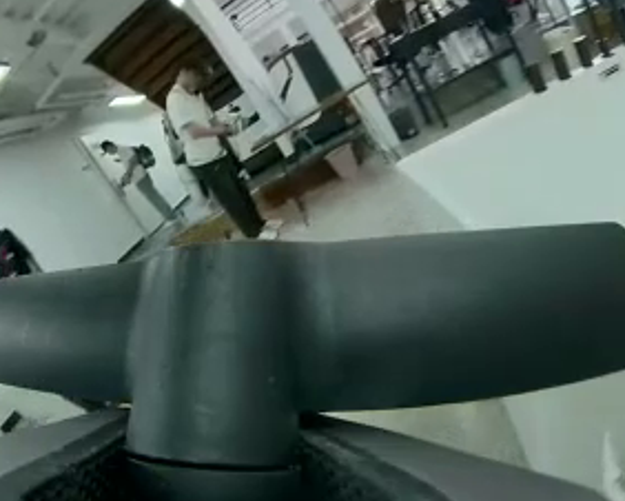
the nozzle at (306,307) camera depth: 9.8 cm
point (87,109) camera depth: 425.7 cm
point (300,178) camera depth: 354.7 cm
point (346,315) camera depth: 9.9 cm
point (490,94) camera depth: 313.2 cm
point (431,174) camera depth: 83.3 cm
